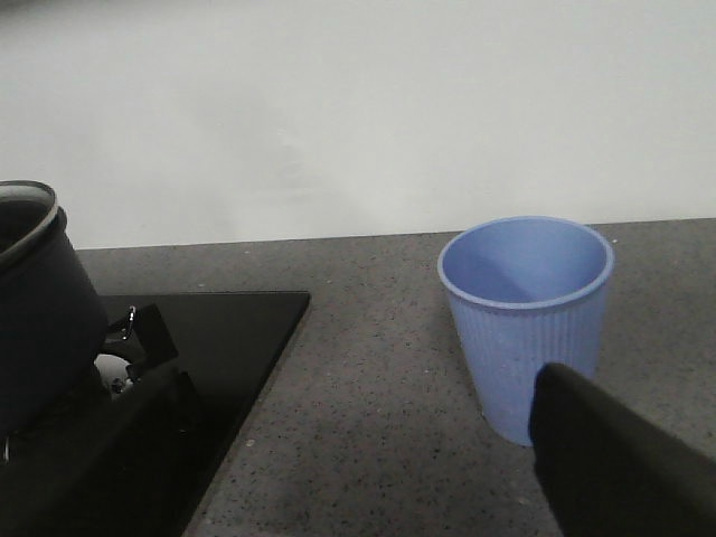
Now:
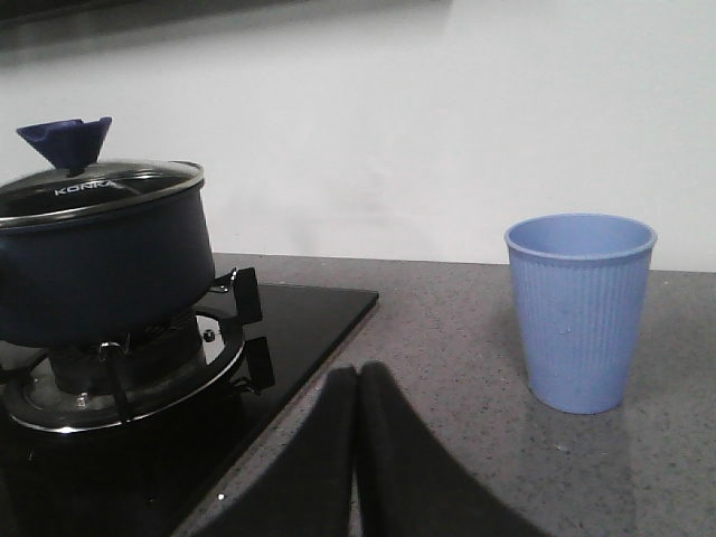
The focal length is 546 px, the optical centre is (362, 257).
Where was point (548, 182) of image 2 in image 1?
[481, 139]
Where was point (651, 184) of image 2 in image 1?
[592, 130]
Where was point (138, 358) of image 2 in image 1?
[27, 450]
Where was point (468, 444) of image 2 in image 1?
[422, 509]
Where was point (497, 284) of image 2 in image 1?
[437, 263]
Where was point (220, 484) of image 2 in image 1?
out of view
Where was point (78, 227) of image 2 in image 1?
out of view
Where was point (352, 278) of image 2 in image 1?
[280, 270]
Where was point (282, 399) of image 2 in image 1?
[208, 471]
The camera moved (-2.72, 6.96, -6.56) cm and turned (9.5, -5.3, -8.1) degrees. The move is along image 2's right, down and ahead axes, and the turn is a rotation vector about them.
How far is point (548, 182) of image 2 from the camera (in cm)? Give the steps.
Same point in image 1: (481, 139)
Lens distortion: small
With the camera's turn undone = (481, 139) rotated by (-9.5, 5.3, 8.1) degrees = (542, 251)
Disparity in y = 251 − 182 = 69 px
Pixels from centre = 251 − 257 = -6 px
Depth = (focal length × move down − pixels from centre × move ahead) ÷ disparity = (546 × 6.96 − (-6) × (-6.56)) ÷ 69 = (3800.16 − 39.36) ÷ 69 = 3760.8 ÷ 69 = 54.5 cm
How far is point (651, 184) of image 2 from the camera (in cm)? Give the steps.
Same point in image 1: (592, 130)
Lens distortion: small
With the camera's turn undone = (592, 130) rotated by (-9.5, 5.3, 8.1) degrees = (658, 257)
Disparity in y = 257 − 184 = 73 px
Pixels from centre = 257 − 257 = 0 px
Depth = (focal length × move down − pixels from centre × move ahead) ÷ disparity = (546 × 6.96 − 0 × (-6.56)) ÷ 73 = (3800.16 − 0) ÷ 73 = 3800.16 ÷ 73 = 52.1 cm
